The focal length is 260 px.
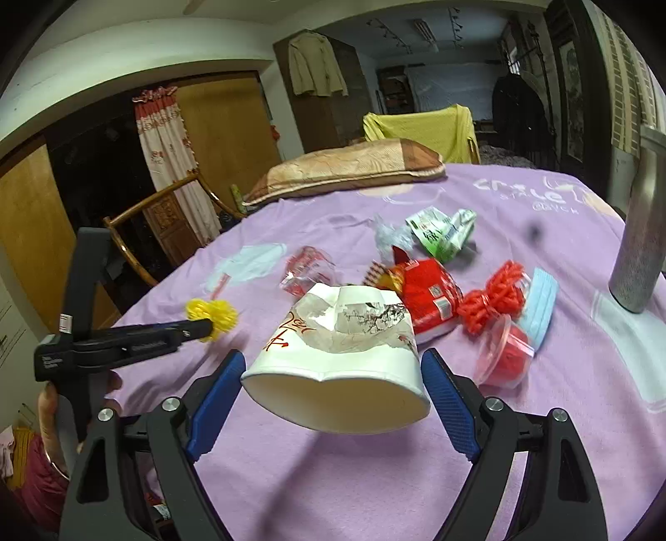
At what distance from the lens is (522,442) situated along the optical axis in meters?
0.06

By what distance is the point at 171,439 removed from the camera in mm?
53

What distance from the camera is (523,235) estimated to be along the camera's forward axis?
30.1 cm

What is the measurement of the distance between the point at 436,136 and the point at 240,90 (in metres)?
1.96

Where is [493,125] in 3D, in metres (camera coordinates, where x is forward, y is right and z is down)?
(1.700, 1.466, -1.478)

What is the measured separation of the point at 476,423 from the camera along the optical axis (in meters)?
0.06

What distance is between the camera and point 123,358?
120 mm

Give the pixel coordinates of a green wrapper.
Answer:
(441, 233)

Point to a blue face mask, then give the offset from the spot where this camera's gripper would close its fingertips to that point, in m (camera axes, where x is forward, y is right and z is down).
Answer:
(541,308), offset (0.036, 0.172, -0.017)

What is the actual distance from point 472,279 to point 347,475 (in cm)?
23.4

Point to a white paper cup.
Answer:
(341, 333)

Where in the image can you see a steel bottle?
[641,241]

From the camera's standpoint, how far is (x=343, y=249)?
0.39 m

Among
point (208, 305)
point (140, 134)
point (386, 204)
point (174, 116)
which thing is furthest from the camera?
point (174, 116)

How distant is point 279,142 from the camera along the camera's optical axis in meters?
2.42

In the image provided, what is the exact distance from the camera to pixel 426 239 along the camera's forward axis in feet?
1.04

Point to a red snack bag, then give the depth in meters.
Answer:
(429, 296), 0.203 meters

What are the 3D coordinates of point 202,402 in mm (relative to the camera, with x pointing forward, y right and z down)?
(73, -45, 40)

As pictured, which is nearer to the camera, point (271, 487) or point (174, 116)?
point (271, 487)

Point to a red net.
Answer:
[495, 296]

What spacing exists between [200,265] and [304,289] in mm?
324

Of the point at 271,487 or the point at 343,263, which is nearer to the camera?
the point at 271,487

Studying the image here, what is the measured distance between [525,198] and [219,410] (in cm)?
59.2
